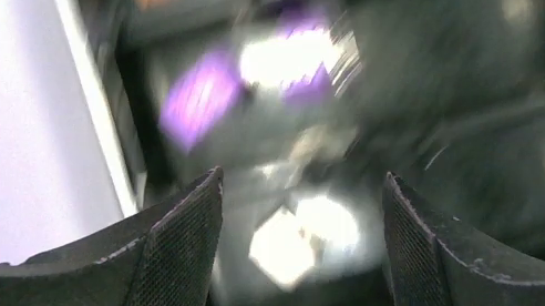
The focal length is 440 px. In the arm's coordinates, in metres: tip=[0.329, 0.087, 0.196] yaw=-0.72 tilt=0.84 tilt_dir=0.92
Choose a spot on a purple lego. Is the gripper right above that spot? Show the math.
Purple lego: at (207, 90)
Spot straight below the gripper: (331, 140)
Gap right in the image ≈ -0.085 m
Gap up in the image ≈ 0.036 m
Image right, in the arm's axes = (cos(yaw), sin(yaw)) = (cos(-0.72), sin(-0.72)) = (0.752, -0.659)
Image up, in the arm's axes = (-sin(yaw), cos(yaw)) = (0.659, 0.752)
Move = gap right × image right + gap up × image up = -0.085 × (0.752, -0.659) + 0.036 × (0.659, 0.752) = (-0.040, 0.083) m
Goal = tip + move = (0.329, 0.087) + (-0.040, 0.083) = (0.289, 0.170) m
Length of the move = √((-0.040)² + 0.083²) = 0.092 m
Lined up (within 0.02 m)? 0.092 ≥ 0.02, so no
